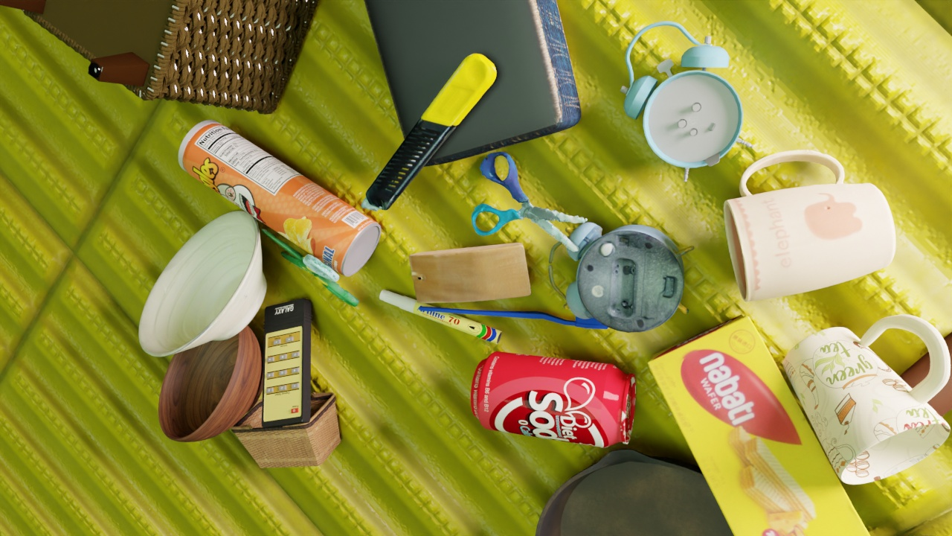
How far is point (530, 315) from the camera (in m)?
0.649
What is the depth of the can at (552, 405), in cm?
63.2
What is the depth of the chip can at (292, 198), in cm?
69.2
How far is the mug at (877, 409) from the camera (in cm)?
50.7
